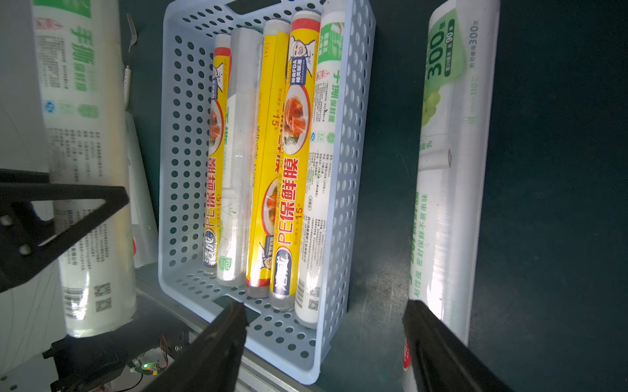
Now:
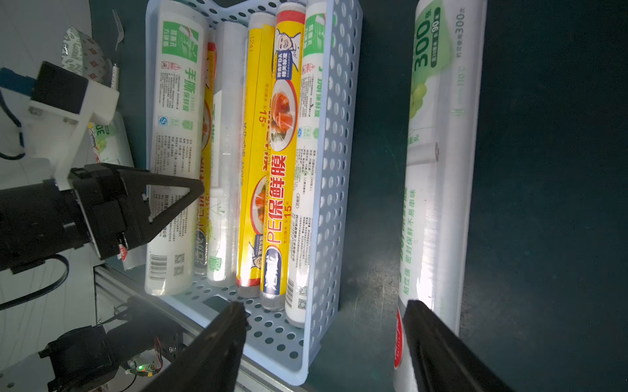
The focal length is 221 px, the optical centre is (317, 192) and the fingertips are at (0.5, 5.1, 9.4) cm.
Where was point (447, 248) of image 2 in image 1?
[458, 251]
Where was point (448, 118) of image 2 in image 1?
[461, 125]
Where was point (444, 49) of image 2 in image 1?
[458, 59]
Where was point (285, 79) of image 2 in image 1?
[299, 84]
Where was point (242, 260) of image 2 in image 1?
[252, 261]
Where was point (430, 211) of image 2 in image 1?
[442, 215]
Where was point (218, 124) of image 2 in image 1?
[231, 127]
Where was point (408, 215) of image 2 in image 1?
[420, 219]
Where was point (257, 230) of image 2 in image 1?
[268, 231]
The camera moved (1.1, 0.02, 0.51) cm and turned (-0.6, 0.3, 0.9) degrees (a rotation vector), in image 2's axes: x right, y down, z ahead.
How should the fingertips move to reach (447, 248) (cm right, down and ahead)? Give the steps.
Match in image 1: (458, 251)
Lens distortion: small
Without the rotation = (458, 251) rotated by (0.6, -0.3, -0.9) degrees = (457, 246)
Shift in x = 457 − 447 = 10 px
Pixels from centre = 457 − 317 = 140 px
Depth = (focal length × move right − pixels from centre × move ahead) ÷ shift = (221 × 1.1 − 140 × 0.51) ÷ 10 = (243.1 − 71.4) ÷ 10 = 171.7 ÷ 10 = 17.2 cm
Right of the camera ≈ 10.1 cm
Down from the camera ≈ 4.1 cm
From the fingertips = (right, down, depth) − fingertips = (10.1, 4.1, 17.2) − (0.5, 5.1, 9.4) = (9.6, -1.0, 7.8) cm
If I closed now, would that point be between the fingertips? no
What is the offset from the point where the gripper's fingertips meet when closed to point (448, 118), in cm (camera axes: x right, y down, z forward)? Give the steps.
Match in image 1: (461, 125)
Lens distortion: small
Without the rotation = (461, 125) rotated by (0.6, -0.3, -0.9) degrees = (459, 120)
Shift in x = 459 − 448 = 11 px
Pixels from centre = 459 − 317 = 142 px
Depth = (focal length × move right − pixels from centre × move ahead) ÷ shift = (221 × 1.1 − 142 × 0.51) ÷ 11 = (243.1 − 72.42) ÷ 11 = 170.68 ÷ 11 = 15.5 cm
Right of the camera ≈ 9.2 cm
Down from the camera ≈ -4.9 cm
From the fingertips = (right, down, depth) − fingertips = (9.2, -4.9, 15.5) − (0.5, 5.1, 9.4) = (8.7, -10.0, 6.1) cm
If I closed now, would that point be between the fingertips? no
